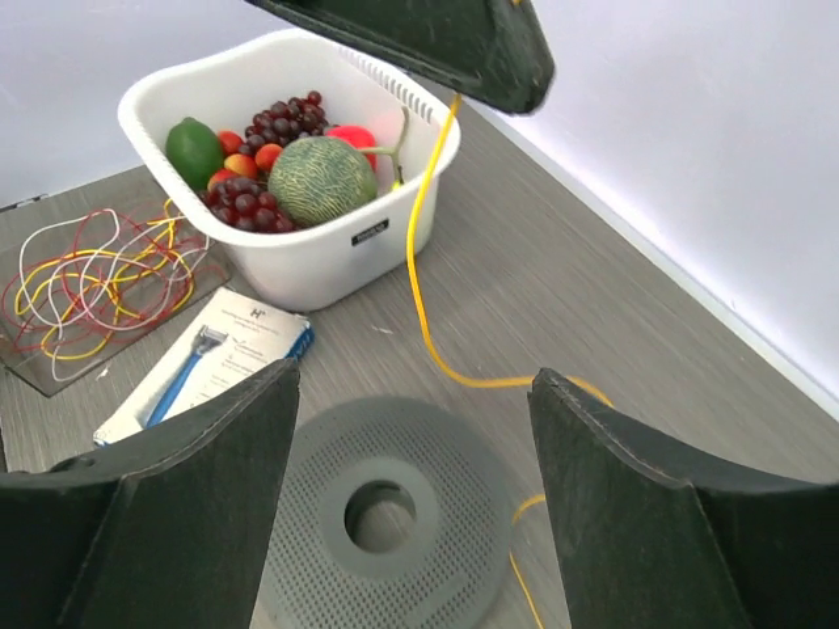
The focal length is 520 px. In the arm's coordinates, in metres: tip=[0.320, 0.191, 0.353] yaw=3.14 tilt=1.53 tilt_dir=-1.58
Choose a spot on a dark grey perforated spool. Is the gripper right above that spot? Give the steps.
Dark grey perforated spool: pixel (438, 582)
Where the gripper would land: (406, 569)
Gap right in the picture: about 0.022 m
Gap up in the picture: about -0.008 m
Picture right, in the arm's axes = (cos(yaw), sin(yaw)) = (cos(3.14), sin(3.14)) = (-1.000, 0.002)
Picture up, in the arm's axes = (-sin(yaw), cos(yaw)) = (-0.002, -1.000)
Move = gap right * picture right + gap up * picture up = 0.022 * (-1.000, 0.002) + (-0.008) * (-0.002, -1.000) = (-0.022, 0.008) m
New position = tip + move = (0.320, 0.191) + (-0.022, 0.008) = (0.298, 0.199) m
Length of the move = sqrt((-0.022)^2 + 0.008^2) = 0.023 m
Lined up (within 0.02 m)? 0.023 >= 0.02, so no
